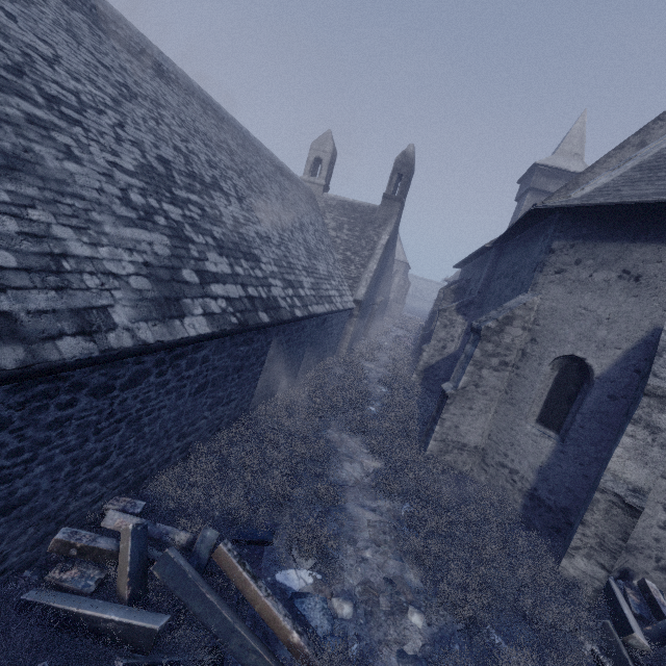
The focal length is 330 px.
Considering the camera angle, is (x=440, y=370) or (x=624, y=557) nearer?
(x=624, y=557)

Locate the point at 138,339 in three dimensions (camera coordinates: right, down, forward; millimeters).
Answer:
(-2363, 82, 4055)

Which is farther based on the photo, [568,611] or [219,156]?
[219,156]

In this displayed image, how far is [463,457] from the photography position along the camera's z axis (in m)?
9.09

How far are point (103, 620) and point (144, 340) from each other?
2869mm

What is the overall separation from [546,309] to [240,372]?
7.47 m

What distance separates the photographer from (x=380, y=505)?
22.5 feet

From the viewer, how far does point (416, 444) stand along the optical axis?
978cm

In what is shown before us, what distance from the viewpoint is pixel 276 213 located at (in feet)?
40.2

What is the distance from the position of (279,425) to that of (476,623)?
213 inches

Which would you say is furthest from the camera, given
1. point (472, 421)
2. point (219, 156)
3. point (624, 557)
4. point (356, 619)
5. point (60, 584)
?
point (219, 156)

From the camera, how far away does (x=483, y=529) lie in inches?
264

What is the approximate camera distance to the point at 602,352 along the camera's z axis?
6.99m

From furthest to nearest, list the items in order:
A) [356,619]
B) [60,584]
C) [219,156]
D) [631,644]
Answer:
[219,156]
[631,644]
[356,619]
[60,584]

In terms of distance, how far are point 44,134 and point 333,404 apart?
8658mm

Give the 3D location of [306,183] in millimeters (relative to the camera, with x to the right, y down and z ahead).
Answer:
(-1853, -10426, 23250)

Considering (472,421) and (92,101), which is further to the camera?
(472,421)

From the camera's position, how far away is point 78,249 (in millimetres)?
3992

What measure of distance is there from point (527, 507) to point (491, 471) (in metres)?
1.10

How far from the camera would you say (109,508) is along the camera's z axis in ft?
15.2

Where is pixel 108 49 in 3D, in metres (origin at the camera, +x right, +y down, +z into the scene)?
(-5.12, -6.47, 7.60)

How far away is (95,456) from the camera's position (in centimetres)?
420

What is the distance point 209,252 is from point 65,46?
4432mm
